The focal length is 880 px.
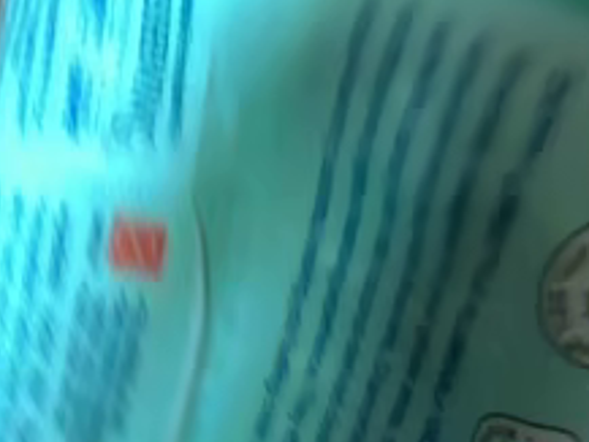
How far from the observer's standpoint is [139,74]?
8.9 centimetres

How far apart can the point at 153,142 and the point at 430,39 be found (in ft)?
0.095

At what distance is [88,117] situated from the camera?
0.303ft

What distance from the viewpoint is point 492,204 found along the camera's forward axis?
8.1 cm

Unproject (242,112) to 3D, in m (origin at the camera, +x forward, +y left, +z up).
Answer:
(0.084, 0.005, 0.010)

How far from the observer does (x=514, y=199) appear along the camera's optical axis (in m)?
0.081

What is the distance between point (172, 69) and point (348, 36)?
18mm

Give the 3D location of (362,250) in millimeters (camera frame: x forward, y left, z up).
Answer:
(83, -7, -3)

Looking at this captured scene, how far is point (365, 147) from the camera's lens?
82mm

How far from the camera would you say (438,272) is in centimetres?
8.3

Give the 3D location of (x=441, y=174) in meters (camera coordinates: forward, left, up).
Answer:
(0.081, -0.014, 0.004)

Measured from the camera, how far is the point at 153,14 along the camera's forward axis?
87 mm

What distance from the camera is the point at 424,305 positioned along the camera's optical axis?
83 millimetres

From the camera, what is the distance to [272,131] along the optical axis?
3.30 inches
